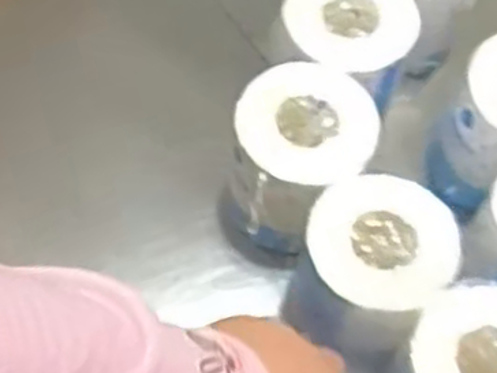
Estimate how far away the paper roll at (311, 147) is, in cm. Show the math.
Endpoints: (348, 75), (228, 222)
Physical span ≈ 14.3 cm
Apparent span = √((348 − 228)² + (222 − 75)²) = 190 px
Focal length ≈ 910 px
Depth = focal length × physical span ÷ apparent span = 910 × 14.3 ÷ 190 = 68.5 cm
